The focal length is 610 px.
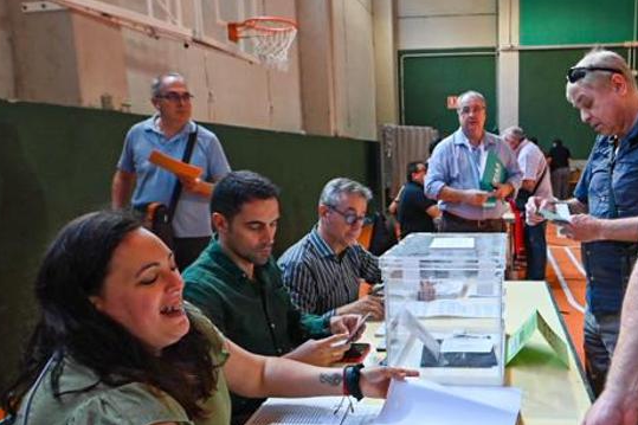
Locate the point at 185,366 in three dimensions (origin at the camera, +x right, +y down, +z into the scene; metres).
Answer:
(-0.23, 0.29, 1.19)

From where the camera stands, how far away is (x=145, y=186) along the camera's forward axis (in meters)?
3.56

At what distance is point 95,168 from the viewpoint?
3.92m

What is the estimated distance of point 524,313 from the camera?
205 centimetres

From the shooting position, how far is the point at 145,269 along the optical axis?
1.13 meters

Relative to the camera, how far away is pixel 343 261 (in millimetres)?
2593

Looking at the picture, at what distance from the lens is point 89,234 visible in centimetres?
113

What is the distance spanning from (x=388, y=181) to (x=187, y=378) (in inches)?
377

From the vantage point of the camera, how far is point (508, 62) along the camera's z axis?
10817 mm

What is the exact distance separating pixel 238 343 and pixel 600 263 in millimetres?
1332

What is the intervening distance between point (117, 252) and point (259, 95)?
237 inches

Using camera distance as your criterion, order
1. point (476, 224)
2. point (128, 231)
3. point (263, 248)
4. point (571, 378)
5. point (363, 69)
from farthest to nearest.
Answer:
point (363, 69)
point (476, 224)
point (263, 248)
point (571, 378)
point (128, 231)

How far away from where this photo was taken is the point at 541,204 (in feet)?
8.00

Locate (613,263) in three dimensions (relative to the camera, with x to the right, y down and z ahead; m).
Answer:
(1.10, 0.19, 2.08)

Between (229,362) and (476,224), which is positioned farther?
(476,224)

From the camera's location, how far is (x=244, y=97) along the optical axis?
6.60 meters

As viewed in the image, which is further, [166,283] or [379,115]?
[379,115]

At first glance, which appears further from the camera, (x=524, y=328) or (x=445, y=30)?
(x=445, y=30)

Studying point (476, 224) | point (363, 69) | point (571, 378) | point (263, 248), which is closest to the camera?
point (571, 378)

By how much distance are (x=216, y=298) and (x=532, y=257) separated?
11.3 ft

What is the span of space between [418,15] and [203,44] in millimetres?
7297

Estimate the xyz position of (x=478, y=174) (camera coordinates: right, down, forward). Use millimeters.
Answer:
(1089, -254, 3982)

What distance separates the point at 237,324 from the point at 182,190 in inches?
74.1
